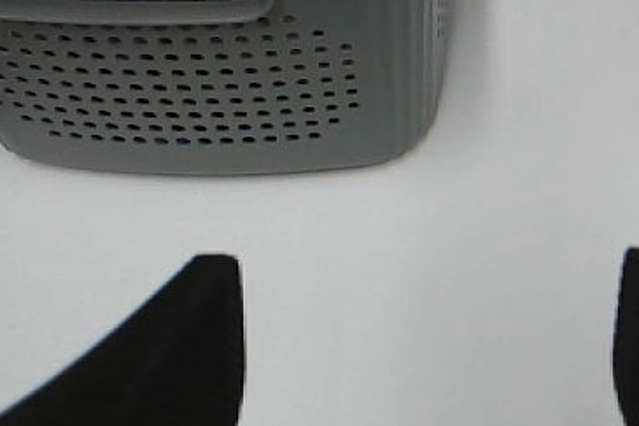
Robot, how far are your fingertips from the grey basket at pixel (221, 20)?
1: 23.2 cm
2: 108.7 cm
3: 50.2 cm
4: 235.2 cm
1
